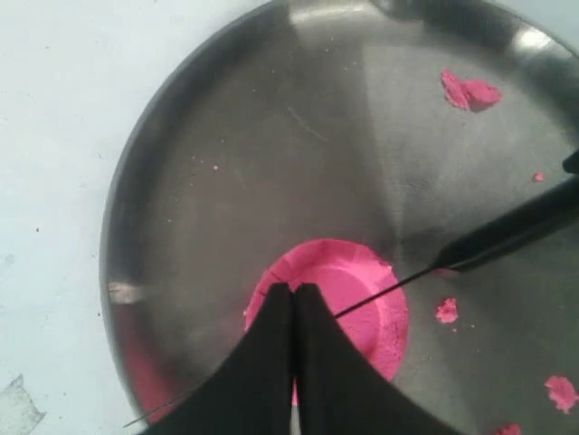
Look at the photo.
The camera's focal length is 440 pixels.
**Question:** Is the surface at <481, 373> more distant from the camera than 28 centimeters? Write 1 for yes and 0 for no.
**Answer:** 0

**Question:** Has the surface at <336, 17> got more than 47 centimeters of space between it and the camera? Write 1 for yes and 0 for no.
**Answer:** 0

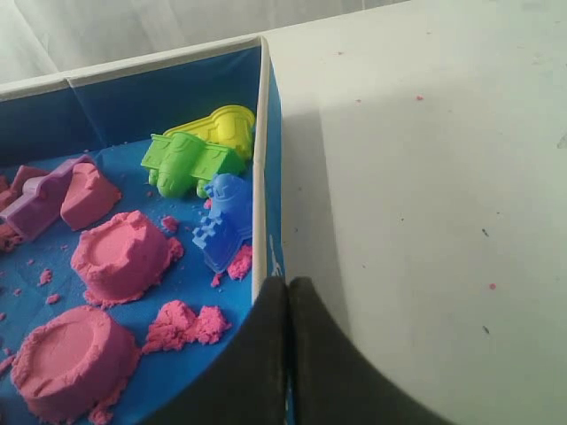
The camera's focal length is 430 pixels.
**Question:** Is the surface at <393, 123> more distant from the camera than 55 centimeters? Write 1 for yes and 0 for no.
**Answer:** 0

**Question:** Has the surface at <390, 200> got more than 70 centimeters of space between it and the camera? Write 1 for yes and 0 for no.
**Answer:** 0

